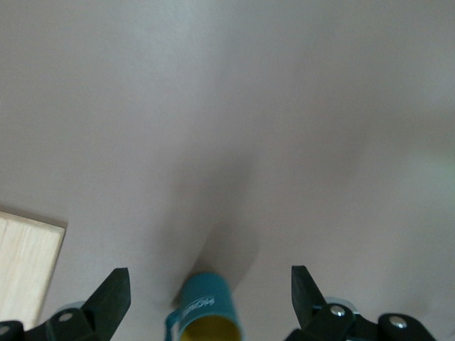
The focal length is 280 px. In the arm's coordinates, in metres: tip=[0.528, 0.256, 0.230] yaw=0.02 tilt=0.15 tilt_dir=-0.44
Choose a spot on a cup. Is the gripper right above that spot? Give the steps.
Cup: pixel (206, 309)
Going straight down, the gripper lands at: (198, 186)
Error right in the picture: about 0.001 m
Error up in the picture: about -0.128 m
Picture right, in the arm's axes = (cos(yaw), sin(yaw)) = (cos(0.02), sin(0.02)) = (1.000, 0.020)
Picture up, in the arm's axes = (-sin(yaw), cos(yaw)) = (-0.020, 1.000)
Move = error right * picture right + error up * picture up = 0.001 * (1.000, 0.020) + (-0.128) * (-0.020, 1.000) = (0.004, -0.128) m
Target = tip + move = (0.528, 0.256) + (0.004, -0.128) = (0.532, 0.128) m
Distance to move = sqrt(0.004^2 + (-0.128)^2) = 0.128 m
Lined up (within 0.02 m)? 0.128 >= 0.02, so no
